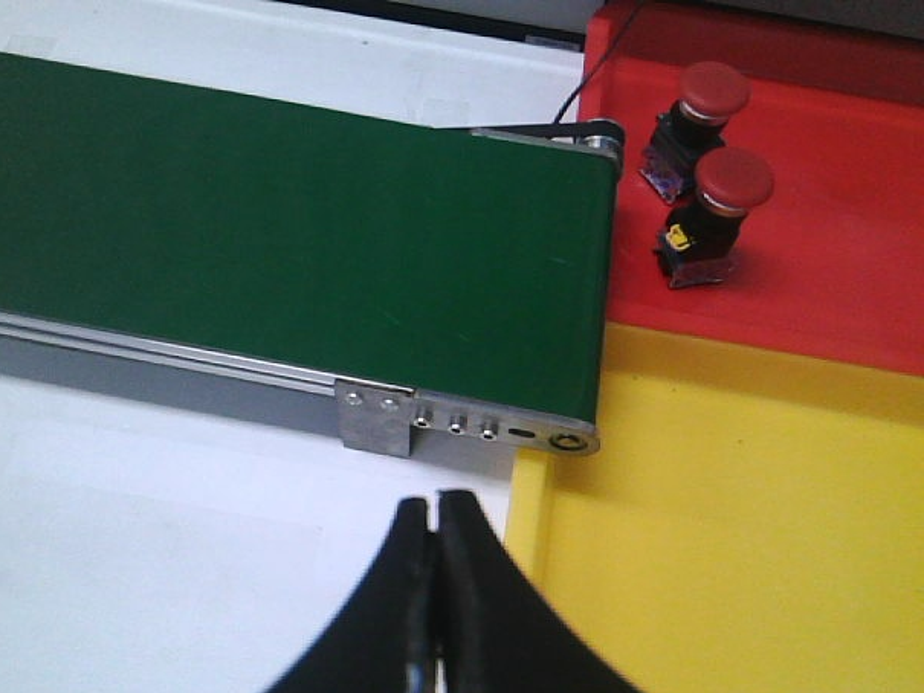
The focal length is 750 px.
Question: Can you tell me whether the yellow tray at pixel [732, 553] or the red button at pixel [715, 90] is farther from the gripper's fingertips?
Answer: red button

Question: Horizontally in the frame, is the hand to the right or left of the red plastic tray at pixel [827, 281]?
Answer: left

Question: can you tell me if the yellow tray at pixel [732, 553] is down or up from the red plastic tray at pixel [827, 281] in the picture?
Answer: down

